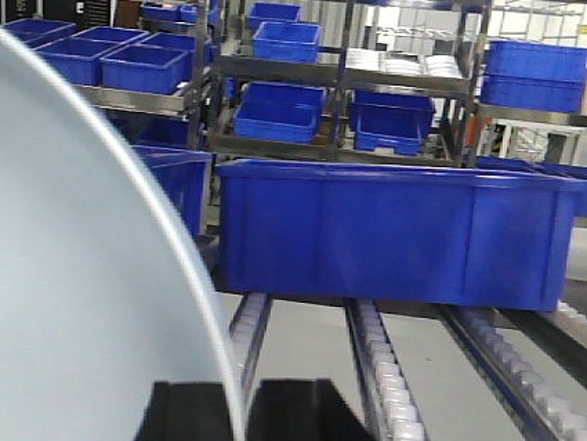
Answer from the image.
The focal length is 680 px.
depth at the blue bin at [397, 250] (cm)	91.5
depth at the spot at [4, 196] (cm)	14.4
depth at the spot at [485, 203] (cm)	89.1
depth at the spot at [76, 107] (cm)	12.5
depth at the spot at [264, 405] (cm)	10.5
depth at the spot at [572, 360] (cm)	79.9
